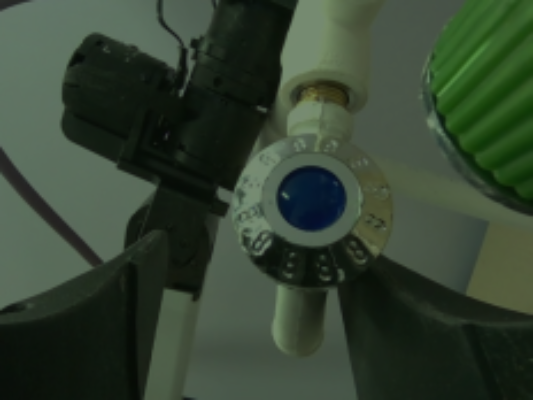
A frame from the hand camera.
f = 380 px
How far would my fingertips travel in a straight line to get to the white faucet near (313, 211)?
around 5.3 cm
